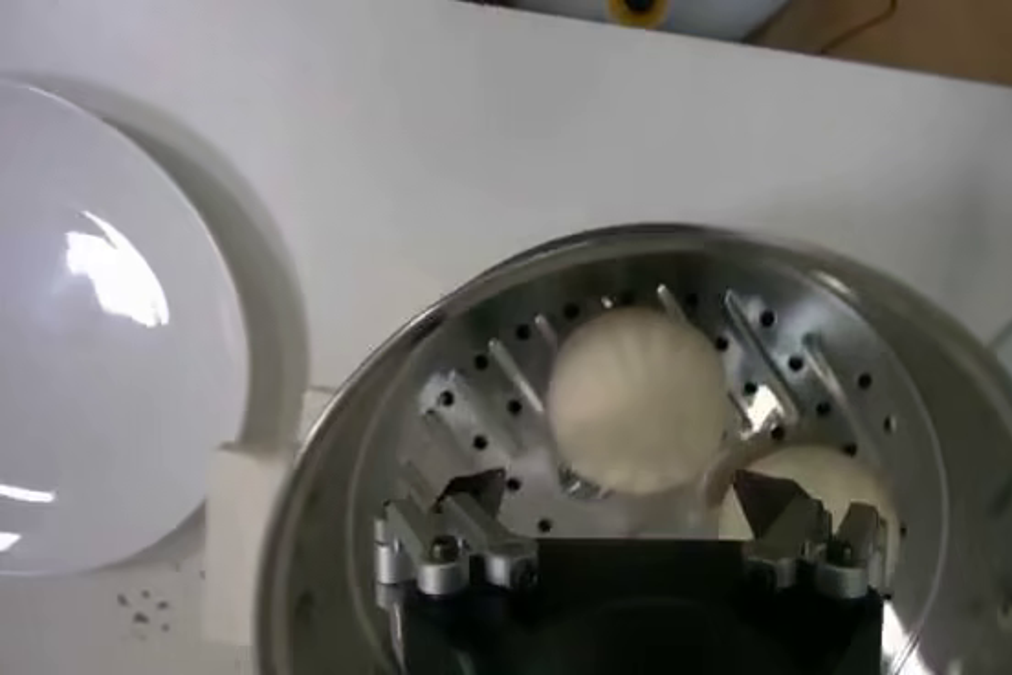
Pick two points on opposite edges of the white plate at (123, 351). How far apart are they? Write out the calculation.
True span ≈ 27.7 cm
Edges: (124, 138), (124, 558)
Span in the image = 558 − 138 = 420 px
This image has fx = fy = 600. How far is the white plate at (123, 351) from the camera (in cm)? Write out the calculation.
Distance = focal length × true span ÷ span in the image = 600 × 27.7 ÷ 420 = 39.6 cm
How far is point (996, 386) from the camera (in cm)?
20.0
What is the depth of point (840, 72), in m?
0.39
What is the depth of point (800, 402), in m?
0.28
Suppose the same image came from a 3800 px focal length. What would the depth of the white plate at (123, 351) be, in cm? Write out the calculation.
Distance = focal length × true span ÷ span in the image = 3800 × 27.7 ÷ 420 = 250.6 cm
